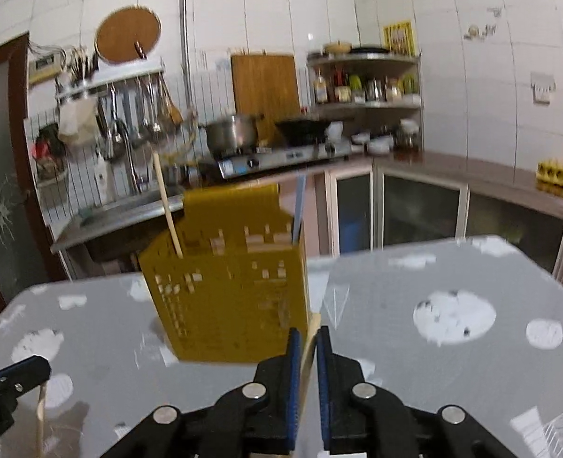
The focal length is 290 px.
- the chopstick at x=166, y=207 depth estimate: 0.30 m.
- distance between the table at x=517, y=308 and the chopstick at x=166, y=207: 0.45 m.
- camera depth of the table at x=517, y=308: 0.27 m.
